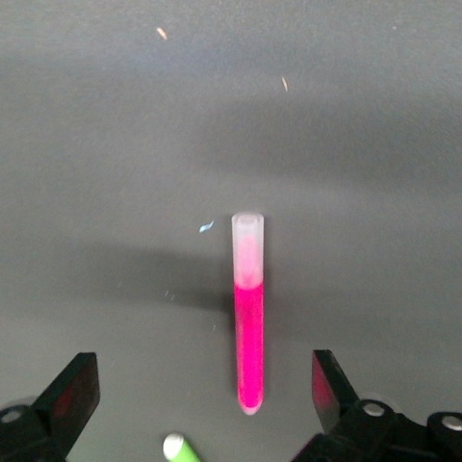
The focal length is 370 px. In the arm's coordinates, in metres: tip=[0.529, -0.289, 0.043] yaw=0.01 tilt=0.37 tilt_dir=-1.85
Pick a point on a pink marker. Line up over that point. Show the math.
Pink marker: pixel (247, 225)
Spot straight below the gripper: (221, 307)
Error right in the image ≈ 0.016 m
Error up in the image ≈ 0.052 m
Image right, in the arm's axes = (cos(yaw), sin(yaw)) = (cos(0.01), sin(0.01)) = (1.000, 0.010)
Image up, in the arm's axes = (-sin(yaw), cos(yaw)) = (-0.010, 1.000)
Move = error right × image right + error up × image up = 0.016 × (1.000, 0.010) + 0.052 × (-0.010, 1.000) = (0.015, 0.052) m
Goal = tip + move = (0.529, -0.289) + (0.015, 0.052) = (0.544, -0.237) m
Length of the move = √(0.015² + 0.052²) = 0.054 m
Lined up before the move (within 0.02 m)? 0.054 ≥ 0.02, so no
